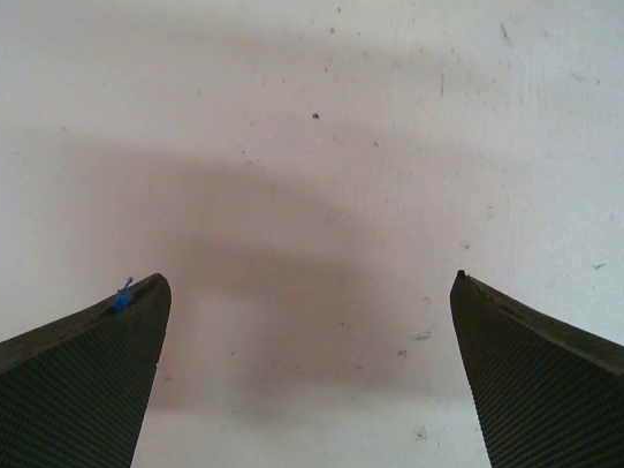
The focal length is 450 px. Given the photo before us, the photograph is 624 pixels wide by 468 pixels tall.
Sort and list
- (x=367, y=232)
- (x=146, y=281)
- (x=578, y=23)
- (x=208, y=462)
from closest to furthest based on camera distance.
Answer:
(x=146, y=281) → (x=208, y=462) → (x=367, y=232) → (x=578, y=23)

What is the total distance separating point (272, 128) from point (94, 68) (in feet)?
0.321

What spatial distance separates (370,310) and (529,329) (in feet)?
0.338

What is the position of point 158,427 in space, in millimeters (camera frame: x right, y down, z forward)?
(-59, 74, 173)

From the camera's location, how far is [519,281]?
0.669 feet

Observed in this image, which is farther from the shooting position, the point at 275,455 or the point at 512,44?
the point at 512,44

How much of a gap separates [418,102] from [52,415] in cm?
21.2

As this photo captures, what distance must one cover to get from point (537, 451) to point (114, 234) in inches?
6.97

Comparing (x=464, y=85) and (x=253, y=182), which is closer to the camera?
(x=253, y=182)

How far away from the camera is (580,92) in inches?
9.72

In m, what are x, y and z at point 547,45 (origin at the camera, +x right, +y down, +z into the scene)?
(0.136, -0.109, 0.257)

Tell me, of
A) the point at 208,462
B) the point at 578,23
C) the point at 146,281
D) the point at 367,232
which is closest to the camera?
the point at 146,281

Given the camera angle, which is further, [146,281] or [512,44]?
[512,44]

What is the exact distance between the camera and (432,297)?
0.199 meters

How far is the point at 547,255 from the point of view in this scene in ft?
0.688

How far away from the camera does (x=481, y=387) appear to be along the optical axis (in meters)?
0.118

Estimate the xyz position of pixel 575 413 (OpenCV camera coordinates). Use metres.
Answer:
(0.046, 0.032, 0.079)

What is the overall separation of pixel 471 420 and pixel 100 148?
8.03 inches

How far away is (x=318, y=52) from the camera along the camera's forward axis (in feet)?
0.800

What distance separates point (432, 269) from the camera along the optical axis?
20.3 centimetres

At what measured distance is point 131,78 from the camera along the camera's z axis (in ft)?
0.754

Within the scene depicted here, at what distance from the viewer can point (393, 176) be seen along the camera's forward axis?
0.719ft

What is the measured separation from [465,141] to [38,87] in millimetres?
217
